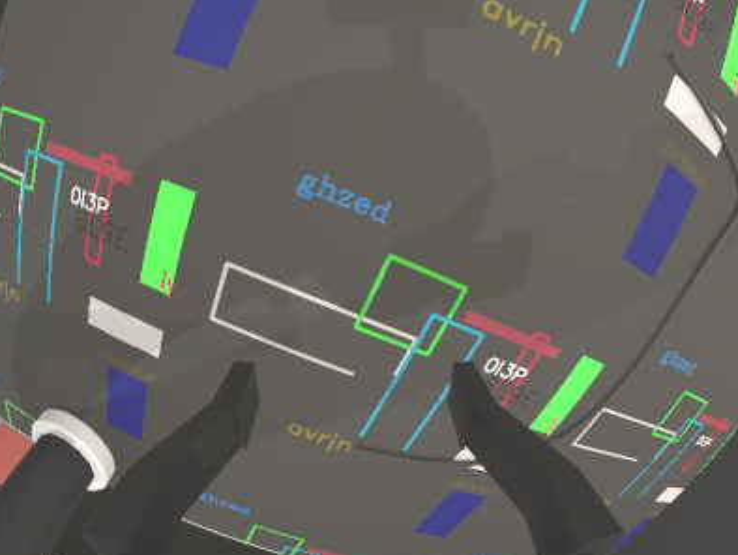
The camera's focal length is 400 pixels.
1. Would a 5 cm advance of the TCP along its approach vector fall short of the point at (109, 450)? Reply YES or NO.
YES
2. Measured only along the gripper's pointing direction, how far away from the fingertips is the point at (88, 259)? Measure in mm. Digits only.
72
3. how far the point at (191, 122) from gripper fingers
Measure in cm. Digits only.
15.6
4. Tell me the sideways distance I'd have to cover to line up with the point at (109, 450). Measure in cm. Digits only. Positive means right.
-22.0
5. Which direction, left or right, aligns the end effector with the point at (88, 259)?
left
